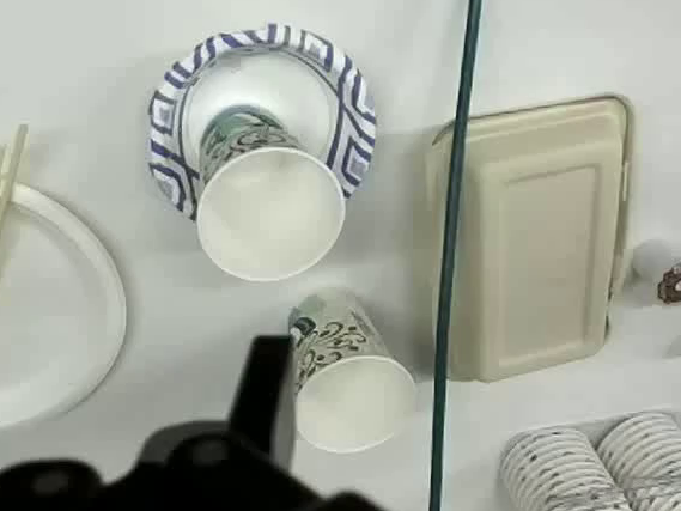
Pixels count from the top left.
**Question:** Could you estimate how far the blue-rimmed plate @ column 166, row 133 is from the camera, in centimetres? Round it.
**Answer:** 57 centimetres

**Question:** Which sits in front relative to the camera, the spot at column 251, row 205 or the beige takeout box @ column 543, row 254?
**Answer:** the spot at column 251, row 205

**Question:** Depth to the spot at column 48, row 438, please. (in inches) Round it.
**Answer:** 28 inches

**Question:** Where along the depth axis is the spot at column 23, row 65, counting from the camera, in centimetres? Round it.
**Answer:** 56 centimetres

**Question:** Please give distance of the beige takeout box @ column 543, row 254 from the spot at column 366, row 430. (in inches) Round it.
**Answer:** 7 inches

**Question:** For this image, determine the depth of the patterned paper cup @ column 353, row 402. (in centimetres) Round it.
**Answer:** 62 centimetres

